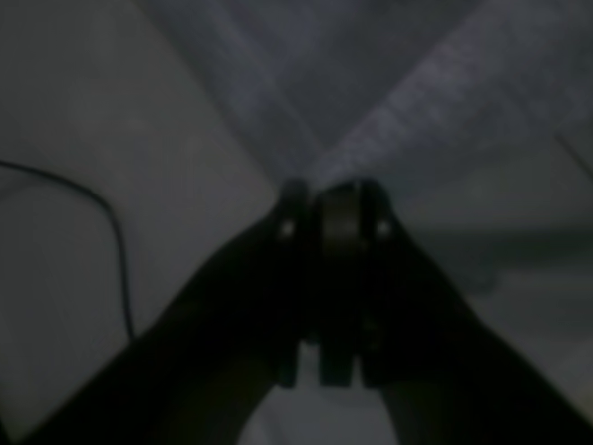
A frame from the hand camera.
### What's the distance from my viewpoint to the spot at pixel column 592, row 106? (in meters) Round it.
About 0.13 meters.

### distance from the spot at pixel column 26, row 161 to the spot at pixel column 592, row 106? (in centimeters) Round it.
I'd say 27 centimeters.

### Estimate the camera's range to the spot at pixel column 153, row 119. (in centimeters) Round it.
Somewhere near 22 centimeters.

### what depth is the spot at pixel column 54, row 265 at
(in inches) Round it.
I'd say 11 inches.

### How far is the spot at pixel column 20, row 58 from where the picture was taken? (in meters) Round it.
About 0.27 meters from the camera.

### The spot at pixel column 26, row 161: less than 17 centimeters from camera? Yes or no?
No.

